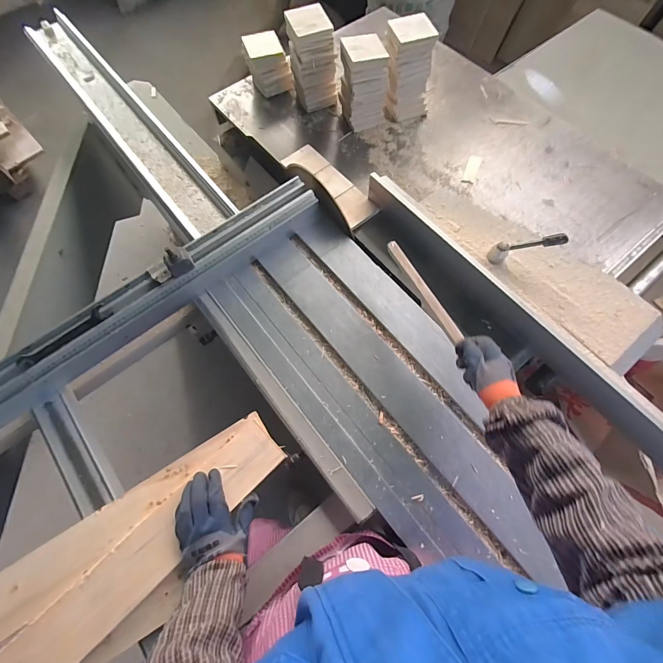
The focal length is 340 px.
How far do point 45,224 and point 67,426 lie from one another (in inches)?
34.26

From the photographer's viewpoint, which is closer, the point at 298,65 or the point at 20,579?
the point at 20,579

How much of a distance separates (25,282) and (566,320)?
4.740ft

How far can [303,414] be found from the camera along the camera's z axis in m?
0.620

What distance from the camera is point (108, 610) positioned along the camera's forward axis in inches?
19.63

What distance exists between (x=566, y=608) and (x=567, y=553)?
179 millimetres

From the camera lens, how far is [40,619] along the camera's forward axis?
483 mm

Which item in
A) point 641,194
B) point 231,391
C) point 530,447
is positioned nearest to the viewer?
point 530,447

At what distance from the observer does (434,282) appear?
2.244 ft

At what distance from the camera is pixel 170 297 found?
678mm

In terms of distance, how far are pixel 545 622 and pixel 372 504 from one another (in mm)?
369

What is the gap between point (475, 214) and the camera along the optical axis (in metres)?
0.715

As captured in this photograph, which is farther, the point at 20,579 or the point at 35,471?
the point at 35,471

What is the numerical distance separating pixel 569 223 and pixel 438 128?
399 millimetres

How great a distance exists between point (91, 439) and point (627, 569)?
1.393 meters

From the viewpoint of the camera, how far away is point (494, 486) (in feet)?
1.872

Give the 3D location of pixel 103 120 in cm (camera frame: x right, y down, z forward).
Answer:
(-72.0, -66.8, 106.8)

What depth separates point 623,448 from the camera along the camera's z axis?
712 millimetres

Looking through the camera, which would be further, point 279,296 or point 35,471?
point 35,471

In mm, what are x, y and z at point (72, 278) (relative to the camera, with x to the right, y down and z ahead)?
(-927, -189, 1212)

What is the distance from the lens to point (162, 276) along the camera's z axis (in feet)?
2.149

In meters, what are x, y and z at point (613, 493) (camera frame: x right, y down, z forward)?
(0.308, 0.177, 0.369)

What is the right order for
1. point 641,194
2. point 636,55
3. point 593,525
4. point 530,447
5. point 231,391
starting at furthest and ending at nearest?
point 231,391 → point 636,55 → point 641,194 → point 530,447 → point 593,525
